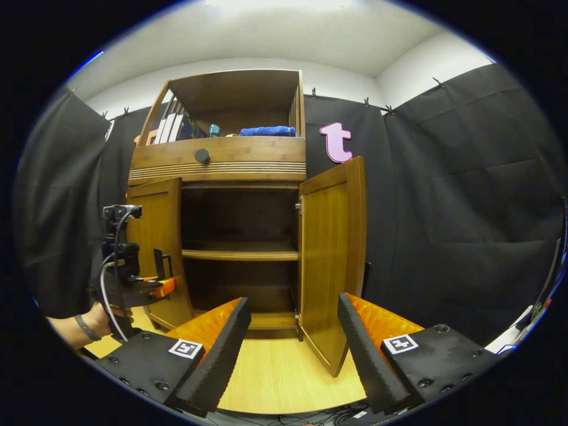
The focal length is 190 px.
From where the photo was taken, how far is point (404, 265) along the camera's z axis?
857 millimetres

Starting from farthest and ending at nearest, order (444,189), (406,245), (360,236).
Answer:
(406,245) → (444,189) → (360,236)

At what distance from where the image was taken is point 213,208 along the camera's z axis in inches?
33.90

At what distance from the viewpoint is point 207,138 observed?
486 mm

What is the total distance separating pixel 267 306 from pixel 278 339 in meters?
0.16

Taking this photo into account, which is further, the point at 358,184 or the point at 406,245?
the point at 406,245

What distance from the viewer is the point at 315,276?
39.5cm

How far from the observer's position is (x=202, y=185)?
0.48 metres

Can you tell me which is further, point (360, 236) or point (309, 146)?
point (309, 146)

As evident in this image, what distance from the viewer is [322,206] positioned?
0.36 meters

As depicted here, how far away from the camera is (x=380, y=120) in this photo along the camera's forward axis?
1.07 meters

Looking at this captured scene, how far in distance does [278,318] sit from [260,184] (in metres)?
0.50

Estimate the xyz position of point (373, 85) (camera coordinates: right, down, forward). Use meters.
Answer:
(1.242, -2.078, 1.888)

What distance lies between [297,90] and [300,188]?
0.53 metres

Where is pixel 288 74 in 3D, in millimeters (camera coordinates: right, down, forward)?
(13, -681, 615)

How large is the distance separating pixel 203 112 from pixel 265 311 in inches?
45.63

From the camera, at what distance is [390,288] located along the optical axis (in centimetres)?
90.0

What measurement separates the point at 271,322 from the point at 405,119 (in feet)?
4.85

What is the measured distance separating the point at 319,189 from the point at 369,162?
0.82 m

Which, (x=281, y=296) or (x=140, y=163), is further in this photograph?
(x=281, y=296)

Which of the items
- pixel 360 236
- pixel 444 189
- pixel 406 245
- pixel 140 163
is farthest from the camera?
pixel 406 245

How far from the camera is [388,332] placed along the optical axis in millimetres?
74

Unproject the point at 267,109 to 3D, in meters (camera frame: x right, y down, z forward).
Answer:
(-0.097, -0.647, 0.904)
